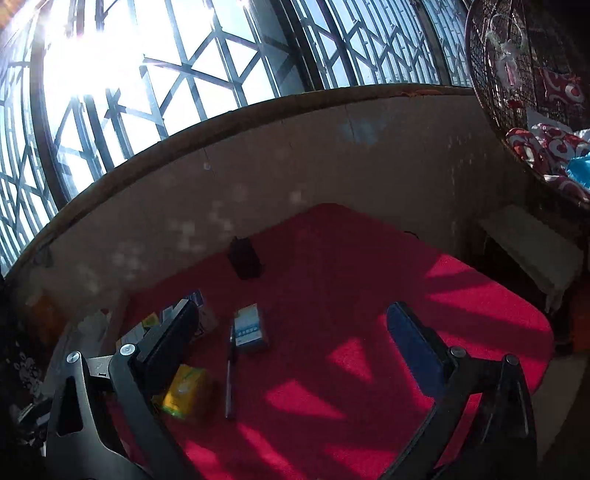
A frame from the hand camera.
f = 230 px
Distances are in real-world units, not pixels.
Prompt: Distance, the point at (332, 383) to the point at (333, 302)? Reply in plain English.
Response: Just about 0.122 metres.

Prompt: Distance, the point at (260, 149) to the point at (128, 244)? Reply in plain English.
Response: Just about 0.401 metres.

Prompt: Distance, the point at (343, 417) to the point at (403, 237)? Reply in plain English.
Response: Just about 0.309 metres.

Prompt: Depth-wise, the point at (128, 244) or the point at (403, 237): which comes first? Reply in plain English.
Response: The closer one is the point at (403, 237).

Prompt: Estimate the camera's range to the point at (333, 302). Reply in plain English.
Response: Roughly 0.310 metres from the viewpoint.

